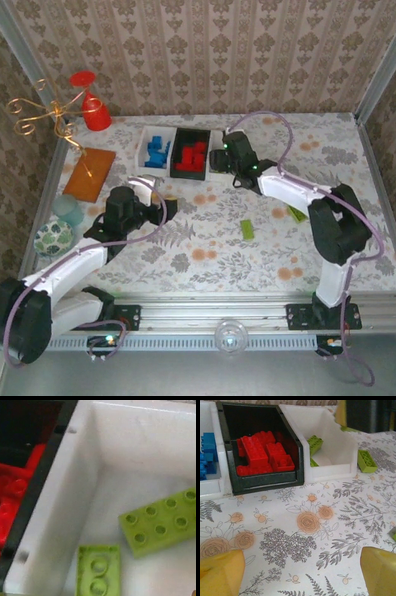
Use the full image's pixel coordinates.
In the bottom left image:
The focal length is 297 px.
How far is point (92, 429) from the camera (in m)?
0.211
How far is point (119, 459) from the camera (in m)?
0.249
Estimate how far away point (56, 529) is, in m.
0.184
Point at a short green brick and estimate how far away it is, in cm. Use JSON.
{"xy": [98, 571], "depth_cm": 21.7}
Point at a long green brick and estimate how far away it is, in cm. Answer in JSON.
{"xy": [168, 520], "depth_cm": 21.5}
